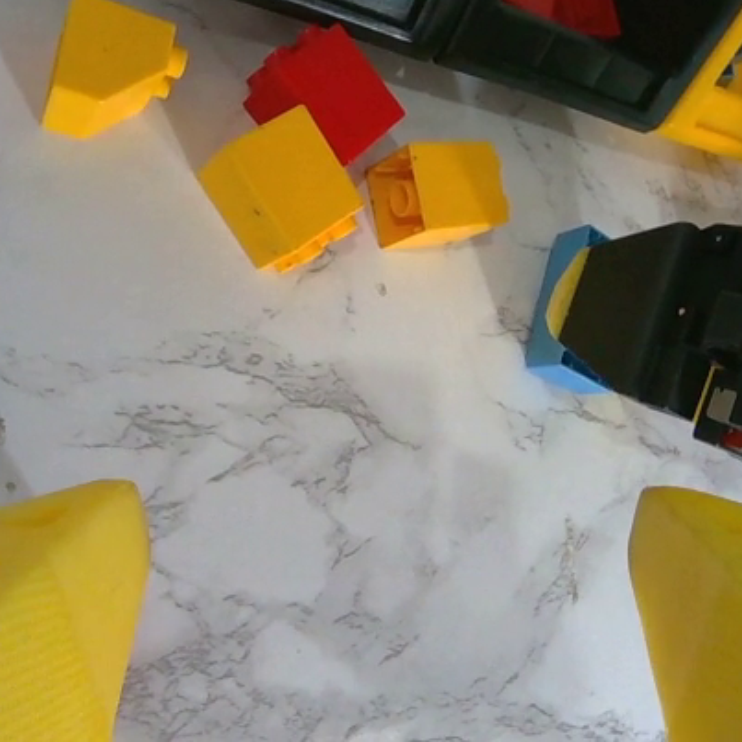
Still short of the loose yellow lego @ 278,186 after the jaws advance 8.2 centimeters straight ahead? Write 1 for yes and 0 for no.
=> 1
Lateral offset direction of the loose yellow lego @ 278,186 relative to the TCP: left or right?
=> It's left for the loose yellow lego @ 278,186.
